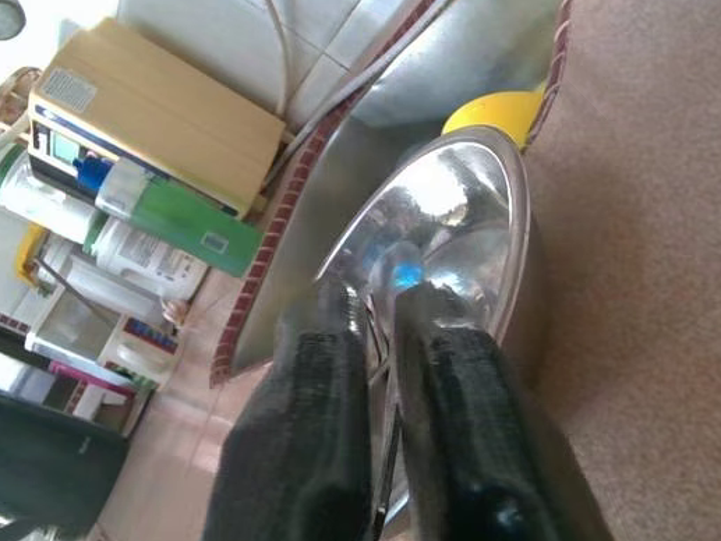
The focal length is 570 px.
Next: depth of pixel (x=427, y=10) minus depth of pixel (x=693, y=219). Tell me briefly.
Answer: Around 33.8cm, I think.
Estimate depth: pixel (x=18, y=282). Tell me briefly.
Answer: About 107.9cm.
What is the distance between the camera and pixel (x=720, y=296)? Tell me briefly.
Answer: Maybe 10.4cm.
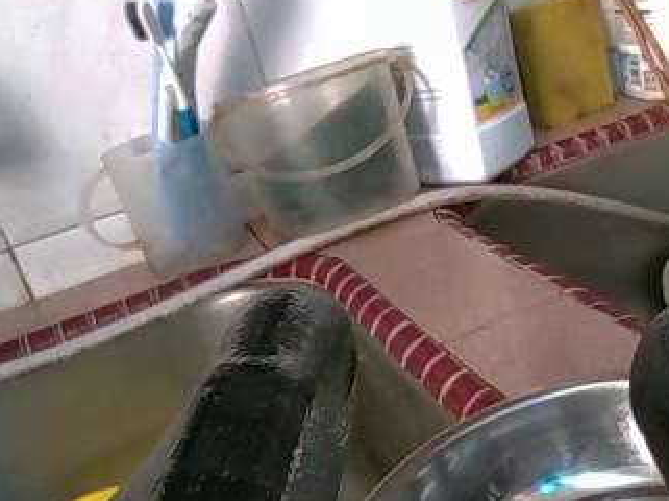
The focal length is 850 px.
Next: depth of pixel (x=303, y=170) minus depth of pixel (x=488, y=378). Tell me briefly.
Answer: Around 16.3cm, I think.
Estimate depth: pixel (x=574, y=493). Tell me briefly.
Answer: About 22.1cm.
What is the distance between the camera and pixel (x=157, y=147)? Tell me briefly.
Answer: Maybe 50.3cm.
